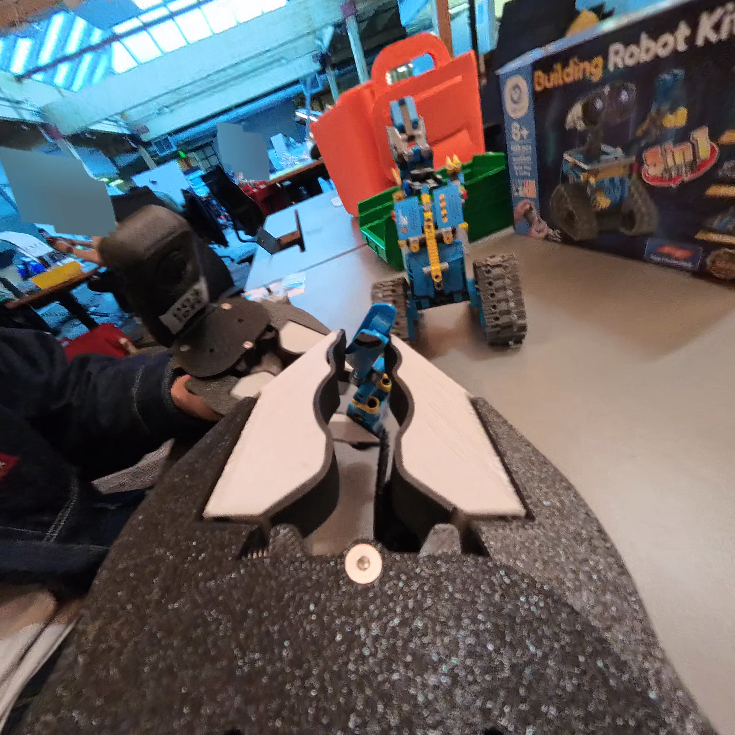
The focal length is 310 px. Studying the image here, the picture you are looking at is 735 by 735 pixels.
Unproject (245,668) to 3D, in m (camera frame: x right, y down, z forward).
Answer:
(-0.016, 0.040, 0.041)

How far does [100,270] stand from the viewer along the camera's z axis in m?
2.836

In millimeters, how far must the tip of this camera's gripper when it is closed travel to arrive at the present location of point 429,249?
191

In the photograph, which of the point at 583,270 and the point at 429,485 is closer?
the point at 429,485

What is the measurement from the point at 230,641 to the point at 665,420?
0.963ft

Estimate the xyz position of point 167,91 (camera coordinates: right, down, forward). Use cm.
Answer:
(-308.0, -423.9, 474.0)

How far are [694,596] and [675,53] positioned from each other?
1.291ft

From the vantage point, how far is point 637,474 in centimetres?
20.1

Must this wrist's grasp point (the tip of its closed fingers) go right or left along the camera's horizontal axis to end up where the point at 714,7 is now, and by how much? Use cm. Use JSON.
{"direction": "right", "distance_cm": 25.1}

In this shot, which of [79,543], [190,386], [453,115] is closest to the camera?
[190,386]

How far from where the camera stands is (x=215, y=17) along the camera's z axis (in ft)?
14.780

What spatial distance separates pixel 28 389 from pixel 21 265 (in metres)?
4.501

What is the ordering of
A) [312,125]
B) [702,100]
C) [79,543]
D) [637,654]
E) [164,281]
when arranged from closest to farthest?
[637,654]
[164,281]
[702,100]
[79,543]
[312,125]

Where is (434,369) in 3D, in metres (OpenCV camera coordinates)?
(0.023, 0.001, 0.107)

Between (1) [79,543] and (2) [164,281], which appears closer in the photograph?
(2) [164,281]

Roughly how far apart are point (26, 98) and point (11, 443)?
7.066m

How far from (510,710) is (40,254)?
4.197 metres

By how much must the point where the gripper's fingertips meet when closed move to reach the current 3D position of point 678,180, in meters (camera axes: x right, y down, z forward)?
(0.297, -0.163, 0.141)

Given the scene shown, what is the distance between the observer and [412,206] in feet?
1.021

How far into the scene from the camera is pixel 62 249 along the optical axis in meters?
2.698

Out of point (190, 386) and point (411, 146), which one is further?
point (411, 146)

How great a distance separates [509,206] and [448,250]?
343 millimetres

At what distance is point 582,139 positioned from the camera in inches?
13.96

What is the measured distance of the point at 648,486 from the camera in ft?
0.636

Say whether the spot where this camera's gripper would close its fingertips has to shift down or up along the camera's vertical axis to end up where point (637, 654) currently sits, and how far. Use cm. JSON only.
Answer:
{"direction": "down", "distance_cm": 5.7}

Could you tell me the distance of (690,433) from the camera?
8.25 inches

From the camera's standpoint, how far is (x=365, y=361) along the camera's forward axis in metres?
0.138
